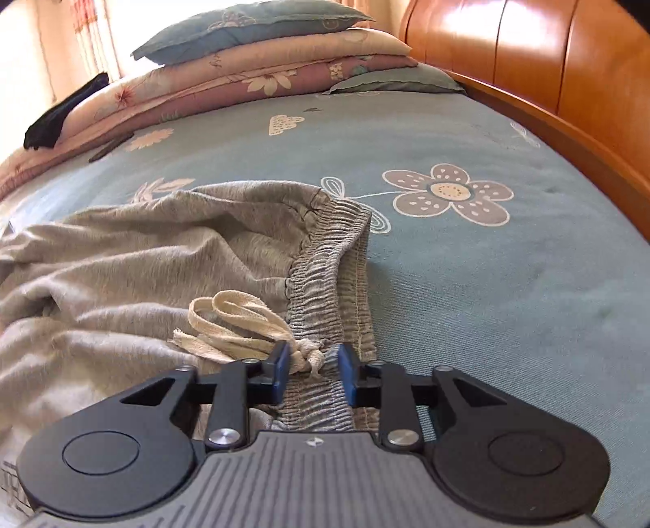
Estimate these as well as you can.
<question>Tell me which of pixel (294, 191) and pixel (479, 47) is more distant from the lens.</question>
<answer>Pixel (479, 47)</answer>
<question>Tell me which of pixel (358, 254) and pixel (321, 123) is more distant from the lens.</question>
<answer>Pixel (321, 123)</answer>
<question>Tell me which of pixel (412, 28) and pixel (455, 273) is more distant from the lens.</question>
<answer>Pixel (412, 28)</answer>
<question>need distance pixel (412, 28) to pixel (294, 191)
(in cm)</question>
<answer>136.6 centimeters</answer>
<question>What is the depth value of pixel (540, 386), in cm?</question>
<answer>14.3 centimeters</answer>
<question>Could you tell me how far apart pixel (540, 386) and pixel (479, 47) really are, in cm?</question>
<answer>88.9 centimeters</answer>
<question>Please determine how far apart pixel (358, 254) and pixel (321, 123) are. (in cm)</question>
<answer>41.4 centimeters</answer>
